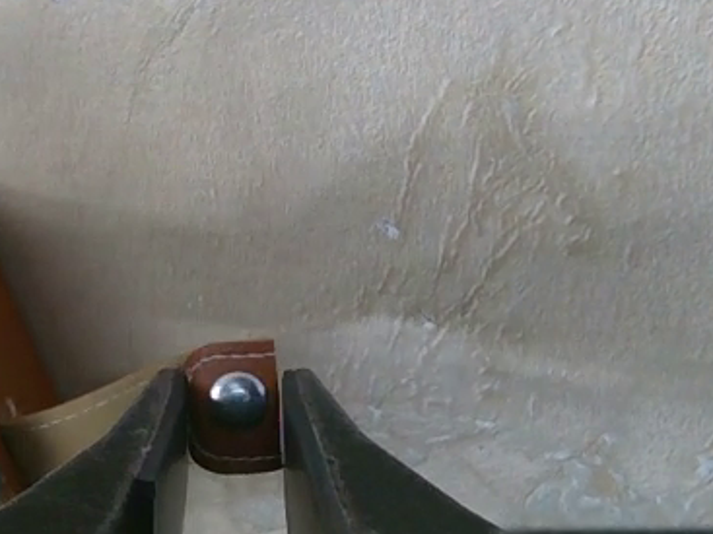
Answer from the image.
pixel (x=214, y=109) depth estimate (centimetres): 16.1
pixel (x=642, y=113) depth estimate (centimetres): 13.7
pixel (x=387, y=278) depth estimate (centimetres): 16.3
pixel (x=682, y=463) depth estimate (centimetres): 15.8
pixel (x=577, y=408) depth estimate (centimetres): 16.1
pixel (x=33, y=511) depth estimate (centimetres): 8.0
